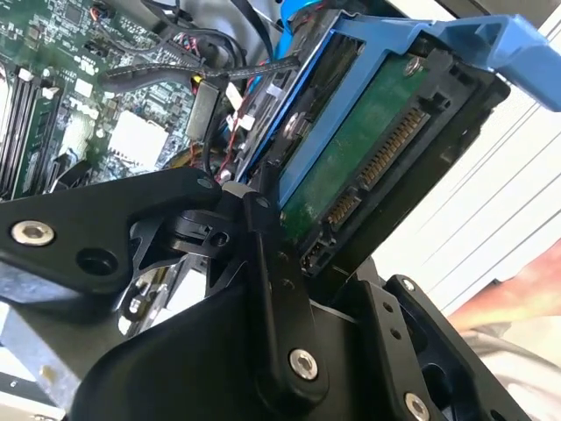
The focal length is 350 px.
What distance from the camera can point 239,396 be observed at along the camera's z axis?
0.062 m

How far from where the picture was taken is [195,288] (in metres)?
0.233

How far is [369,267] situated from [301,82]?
10.8 centimetres

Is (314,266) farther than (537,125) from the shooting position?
No

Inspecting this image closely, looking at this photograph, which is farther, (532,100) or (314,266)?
(532,100)

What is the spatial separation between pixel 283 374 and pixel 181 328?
0.022 meters

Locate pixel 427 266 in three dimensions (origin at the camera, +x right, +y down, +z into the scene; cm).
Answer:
(18.1, 7.0, 42.4)

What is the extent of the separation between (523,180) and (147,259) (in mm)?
396

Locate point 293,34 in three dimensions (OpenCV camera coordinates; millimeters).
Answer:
(8, -106, 210)

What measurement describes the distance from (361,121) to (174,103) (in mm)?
242

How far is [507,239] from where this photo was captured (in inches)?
15.84

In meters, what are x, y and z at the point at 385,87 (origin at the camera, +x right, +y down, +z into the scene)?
(0.033, -0.038, 0.108)

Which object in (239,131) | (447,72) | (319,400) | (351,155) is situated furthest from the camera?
(239,131)

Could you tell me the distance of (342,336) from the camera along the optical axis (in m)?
0.088

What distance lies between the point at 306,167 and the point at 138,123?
241 mm

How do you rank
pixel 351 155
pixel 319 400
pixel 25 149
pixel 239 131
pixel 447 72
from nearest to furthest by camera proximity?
pixel 319 400, pixel 447 72, pixel 351 155, pixel 239 131, pixel 25 149

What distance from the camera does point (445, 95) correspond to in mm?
86

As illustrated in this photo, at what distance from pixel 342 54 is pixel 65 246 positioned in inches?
5.16

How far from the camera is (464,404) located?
8.4 centimetres

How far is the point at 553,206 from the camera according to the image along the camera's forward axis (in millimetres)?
379

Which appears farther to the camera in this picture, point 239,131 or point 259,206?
point 239,131

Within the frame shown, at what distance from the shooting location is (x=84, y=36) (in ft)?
0.940

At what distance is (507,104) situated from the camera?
32.4 cm
